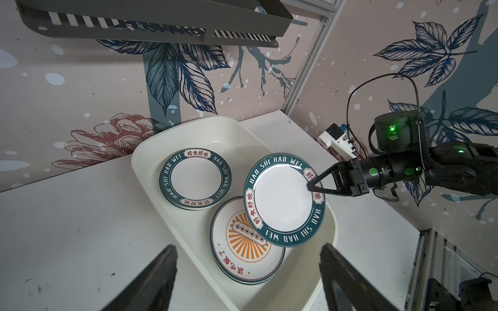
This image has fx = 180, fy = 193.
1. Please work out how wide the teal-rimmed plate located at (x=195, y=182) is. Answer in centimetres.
18.2 centimetres
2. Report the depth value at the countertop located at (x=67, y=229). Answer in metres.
0.338 metres
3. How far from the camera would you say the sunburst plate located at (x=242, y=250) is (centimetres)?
39.3 centimetres
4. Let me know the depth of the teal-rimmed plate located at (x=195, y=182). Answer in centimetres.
46.8 centimetres
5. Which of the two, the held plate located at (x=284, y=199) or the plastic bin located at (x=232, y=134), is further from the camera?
the plastic bin
